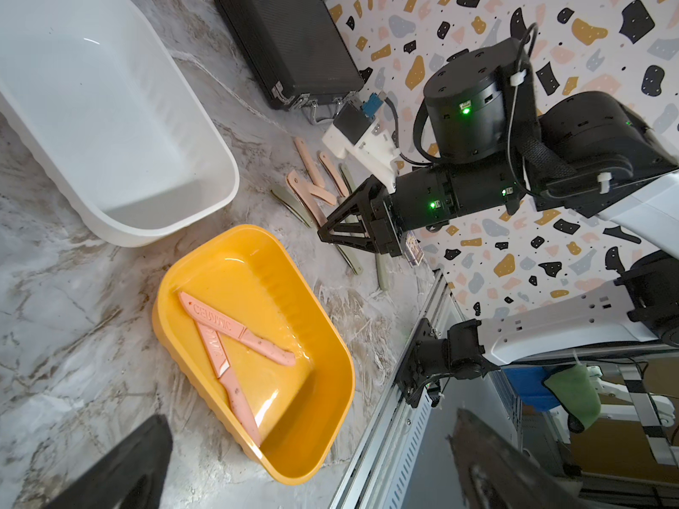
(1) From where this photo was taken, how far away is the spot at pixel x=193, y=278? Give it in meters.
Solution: 0.304 m
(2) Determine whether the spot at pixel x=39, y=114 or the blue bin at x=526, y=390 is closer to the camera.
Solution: The spot at pixel x=39, y=114
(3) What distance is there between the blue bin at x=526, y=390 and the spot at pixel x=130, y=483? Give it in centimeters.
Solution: 117.5 cm
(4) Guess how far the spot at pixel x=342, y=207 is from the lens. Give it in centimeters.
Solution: 33.8 cm
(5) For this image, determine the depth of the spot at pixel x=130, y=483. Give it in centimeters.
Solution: 6.7 cm
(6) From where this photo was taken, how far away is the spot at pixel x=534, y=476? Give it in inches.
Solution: 2.7 in
